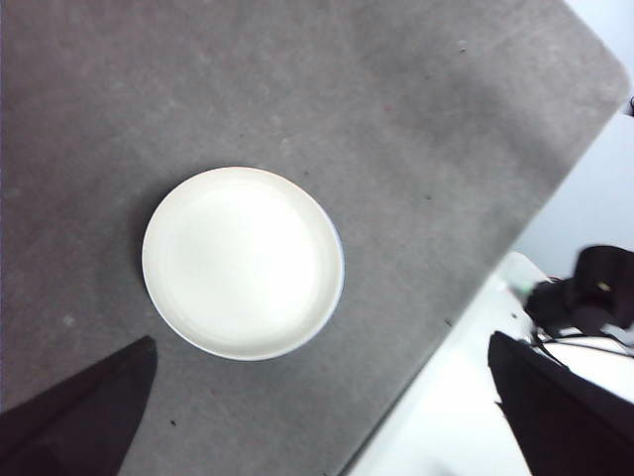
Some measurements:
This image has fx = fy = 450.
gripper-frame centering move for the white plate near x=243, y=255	left by 0.09 m, down by 0.11 m
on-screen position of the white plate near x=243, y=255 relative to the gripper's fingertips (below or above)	above
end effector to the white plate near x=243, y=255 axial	0.34 m
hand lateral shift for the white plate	left by 0.09 m
